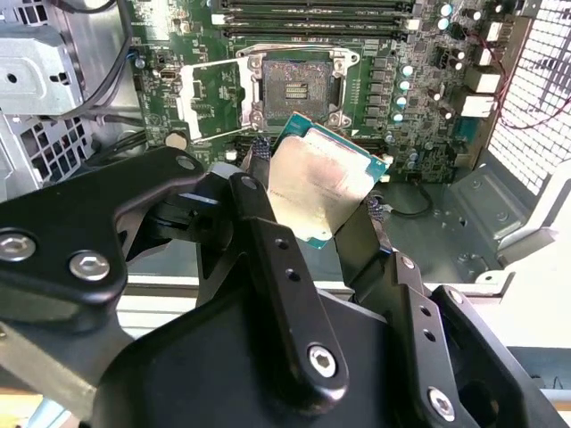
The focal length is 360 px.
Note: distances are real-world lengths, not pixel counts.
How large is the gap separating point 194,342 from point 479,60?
0.311 metres

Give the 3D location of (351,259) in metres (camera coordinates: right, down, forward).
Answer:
(0.026, 0.019, 0.139)

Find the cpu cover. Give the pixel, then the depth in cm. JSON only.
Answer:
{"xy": [210, 99], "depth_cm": 31.7}

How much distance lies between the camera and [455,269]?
0.254m

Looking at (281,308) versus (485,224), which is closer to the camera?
(281,308)

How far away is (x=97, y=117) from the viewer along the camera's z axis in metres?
0.343

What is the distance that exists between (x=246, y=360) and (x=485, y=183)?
278 millimetres

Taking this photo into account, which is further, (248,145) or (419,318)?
(248,145)

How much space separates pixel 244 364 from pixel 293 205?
9.2cm

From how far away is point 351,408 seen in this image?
0.211ft

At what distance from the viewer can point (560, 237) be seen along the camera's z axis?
0.219 metres

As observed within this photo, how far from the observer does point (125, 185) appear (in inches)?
3.31

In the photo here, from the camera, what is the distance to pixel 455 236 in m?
0.284

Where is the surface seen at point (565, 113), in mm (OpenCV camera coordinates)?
(172, -60, 215)

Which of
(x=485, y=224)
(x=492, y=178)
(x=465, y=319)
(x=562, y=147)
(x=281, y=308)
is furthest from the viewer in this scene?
(x=492, y=178)

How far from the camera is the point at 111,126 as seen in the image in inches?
13.87

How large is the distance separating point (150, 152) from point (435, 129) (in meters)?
0.296

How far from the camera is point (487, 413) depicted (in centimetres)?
8.5
